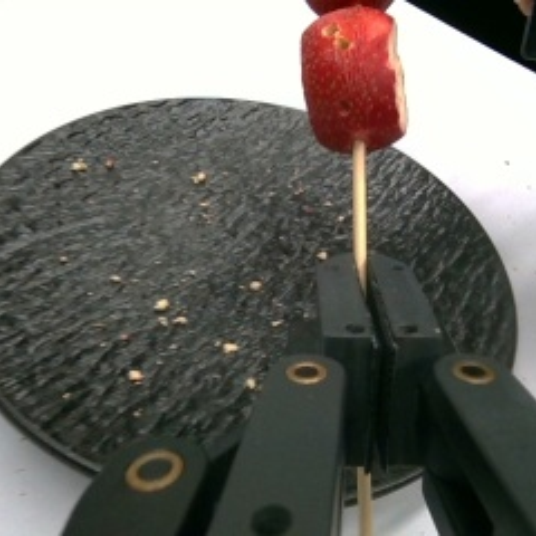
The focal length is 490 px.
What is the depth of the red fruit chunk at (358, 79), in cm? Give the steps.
Actual size ≈ 2.0 cm
Edge pixels: (305, 88), (400, 72)
Size in pixels = sqrt((400 - 305)^2 + (88 - 72)^2) = 96 px
Distance = focal length * actual size / size in pixels = 490 * 2.0 / 96 = 10.2 cm
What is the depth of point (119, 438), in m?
0.127
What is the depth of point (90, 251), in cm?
17.9
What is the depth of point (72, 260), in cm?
17.3
